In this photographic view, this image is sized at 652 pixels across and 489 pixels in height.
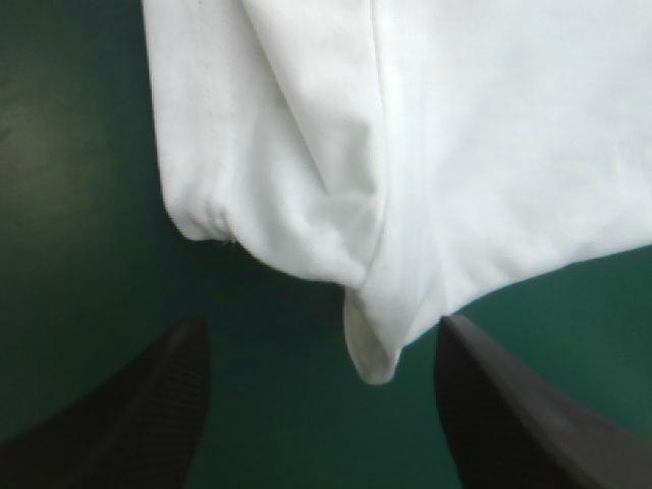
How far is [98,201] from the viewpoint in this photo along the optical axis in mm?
154

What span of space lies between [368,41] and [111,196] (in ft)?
0.291

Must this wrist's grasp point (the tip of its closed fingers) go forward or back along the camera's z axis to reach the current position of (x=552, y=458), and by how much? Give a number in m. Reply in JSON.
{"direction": "back", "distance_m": 0.055}

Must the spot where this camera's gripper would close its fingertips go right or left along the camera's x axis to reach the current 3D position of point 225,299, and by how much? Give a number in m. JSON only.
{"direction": "left", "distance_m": 0.034}

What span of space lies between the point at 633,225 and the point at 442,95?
8.5 cm

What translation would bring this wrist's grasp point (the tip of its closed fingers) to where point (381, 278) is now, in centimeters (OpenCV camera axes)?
(1.5, -1.5, 1.8)

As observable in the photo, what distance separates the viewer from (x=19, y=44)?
138mm

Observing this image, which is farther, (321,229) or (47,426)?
(321,229)

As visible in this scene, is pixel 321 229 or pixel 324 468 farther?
pixel 324 468

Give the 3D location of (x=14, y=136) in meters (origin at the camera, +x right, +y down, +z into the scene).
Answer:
(-0.087, -0.024, 0.145)

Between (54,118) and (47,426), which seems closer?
(47,426)

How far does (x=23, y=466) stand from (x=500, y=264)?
148 mm

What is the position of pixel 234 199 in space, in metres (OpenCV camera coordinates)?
(-0.026, -0.006, 0.150)

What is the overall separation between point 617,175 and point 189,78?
5.58 inches

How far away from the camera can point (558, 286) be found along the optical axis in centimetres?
18.6

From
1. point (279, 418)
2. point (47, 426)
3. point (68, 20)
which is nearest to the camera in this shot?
point (47, 426)

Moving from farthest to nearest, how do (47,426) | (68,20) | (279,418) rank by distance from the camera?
(279,418), (68,20), (47,426)

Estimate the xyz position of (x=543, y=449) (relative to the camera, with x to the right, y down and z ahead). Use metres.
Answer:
(0.030, 0.031, 0.068)

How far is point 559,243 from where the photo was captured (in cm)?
17.4

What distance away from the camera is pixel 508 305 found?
186 mm

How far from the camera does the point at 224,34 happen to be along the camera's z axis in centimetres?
14.1

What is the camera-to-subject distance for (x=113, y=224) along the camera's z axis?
15.7 cm

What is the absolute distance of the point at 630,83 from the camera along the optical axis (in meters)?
0.162

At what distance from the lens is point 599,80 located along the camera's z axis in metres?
0.160

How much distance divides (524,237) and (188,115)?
116 millimetres

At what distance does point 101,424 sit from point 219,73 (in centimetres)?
10.0

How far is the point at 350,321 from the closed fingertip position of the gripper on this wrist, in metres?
0.046
